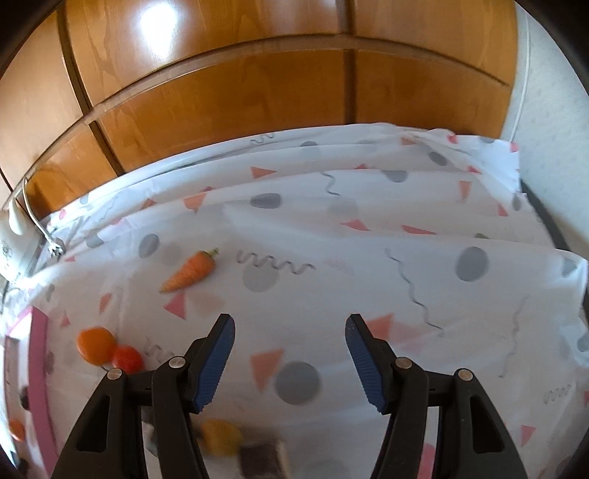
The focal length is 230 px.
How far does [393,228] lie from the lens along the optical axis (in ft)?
0.63

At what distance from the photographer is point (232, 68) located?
8.06 inches

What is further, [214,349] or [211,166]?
[211,166]

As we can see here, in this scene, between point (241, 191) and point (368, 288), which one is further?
point (241, 191)

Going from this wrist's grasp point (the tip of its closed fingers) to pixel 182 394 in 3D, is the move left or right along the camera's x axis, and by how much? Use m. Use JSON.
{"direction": "left", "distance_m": 0.037}

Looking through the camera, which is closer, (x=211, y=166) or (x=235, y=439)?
(x=235, y=439)

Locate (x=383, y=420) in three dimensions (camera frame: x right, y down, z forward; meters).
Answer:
(0.061, 0.105, 0.108)

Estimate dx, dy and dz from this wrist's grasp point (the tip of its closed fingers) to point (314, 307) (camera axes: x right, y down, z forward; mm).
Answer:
(18, 1, 34)

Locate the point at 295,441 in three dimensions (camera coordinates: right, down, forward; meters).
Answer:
(0.004, 0.117, 0.108)

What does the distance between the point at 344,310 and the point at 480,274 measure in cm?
11.7

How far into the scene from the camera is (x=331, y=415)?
116mm

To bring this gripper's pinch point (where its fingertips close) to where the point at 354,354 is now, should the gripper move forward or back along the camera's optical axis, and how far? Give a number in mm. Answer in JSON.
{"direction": "back", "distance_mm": 31}

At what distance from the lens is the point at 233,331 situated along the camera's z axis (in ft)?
0.38

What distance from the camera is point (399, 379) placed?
0.07 metres

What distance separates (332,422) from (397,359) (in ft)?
0.25

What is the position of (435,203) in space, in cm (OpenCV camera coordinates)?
(15.3, -5.6, 19.6)

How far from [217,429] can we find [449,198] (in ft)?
0.96

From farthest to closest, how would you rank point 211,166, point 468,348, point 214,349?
point 211,166 > point 468,348 > point 214,349

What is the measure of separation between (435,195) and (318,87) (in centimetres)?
20.3

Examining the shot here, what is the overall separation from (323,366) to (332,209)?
0.14 m

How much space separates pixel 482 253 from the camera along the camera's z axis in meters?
0.12

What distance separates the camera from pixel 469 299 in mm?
139

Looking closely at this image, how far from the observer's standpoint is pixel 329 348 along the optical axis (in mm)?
144

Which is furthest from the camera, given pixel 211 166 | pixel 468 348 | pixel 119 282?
pixel 211 166

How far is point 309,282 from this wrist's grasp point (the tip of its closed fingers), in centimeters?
5.3

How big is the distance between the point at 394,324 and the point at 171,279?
7.36 inches

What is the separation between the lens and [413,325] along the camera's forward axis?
144 mm
